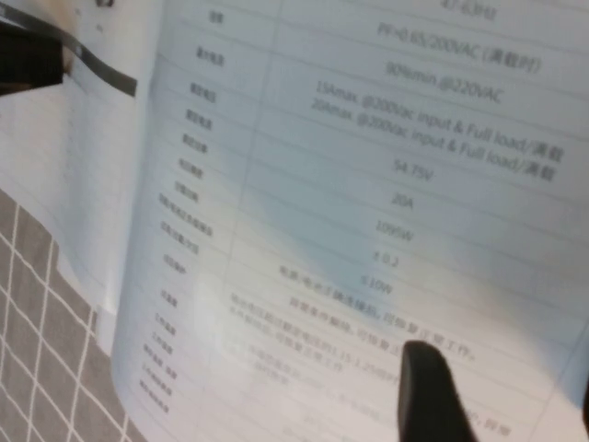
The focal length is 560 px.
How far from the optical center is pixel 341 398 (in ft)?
0.539

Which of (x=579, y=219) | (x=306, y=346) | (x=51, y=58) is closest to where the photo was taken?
(x=579, y=219)

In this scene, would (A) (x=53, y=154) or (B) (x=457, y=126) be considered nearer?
(B) (x=457, y=126)

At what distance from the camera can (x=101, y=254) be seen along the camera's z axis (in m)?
0.288

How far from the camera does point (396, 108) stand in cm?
14.0

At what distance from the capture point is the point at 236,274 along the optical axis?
7.20 inches

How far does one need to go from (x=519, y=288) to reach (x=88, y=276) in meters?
0.236

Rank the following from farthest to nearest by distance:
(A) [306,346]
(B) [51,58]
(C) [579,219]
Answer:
(B) [51,58], (A) [306,346], (C) [579,219]

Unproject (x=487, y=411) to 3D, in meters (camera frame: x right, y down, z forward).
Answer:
(0.048, 0.044, 0.140)

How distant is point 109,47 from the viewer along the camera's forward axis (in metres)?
0.255

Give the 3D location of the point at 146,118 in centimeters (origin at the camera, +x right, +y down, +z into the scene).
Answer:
(-6.2, -4.9, 23.9)

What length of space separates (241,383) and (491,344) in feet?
0.283

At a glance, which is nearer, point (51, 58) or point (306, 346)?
point (306, 346)

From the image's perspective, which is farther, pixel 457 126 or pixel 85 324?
pixel 85 324

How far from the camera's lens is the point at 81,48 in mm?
275

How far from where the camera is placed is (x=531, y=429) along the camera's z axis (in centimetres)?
13.4

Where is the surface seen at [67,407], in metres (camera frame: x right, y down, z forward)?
(-0.142, 0.110, 0.356)

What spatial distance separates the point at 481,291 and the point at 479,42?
0.058 m

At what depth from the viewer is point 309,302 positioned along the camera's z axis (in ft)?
0.543

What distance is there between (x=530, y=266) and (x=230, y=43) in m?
0.107

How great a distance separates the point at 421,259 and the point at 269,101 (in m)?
0.064

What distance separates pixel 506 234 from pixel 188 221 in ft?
0.353

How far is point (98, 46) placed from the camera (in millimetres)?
263
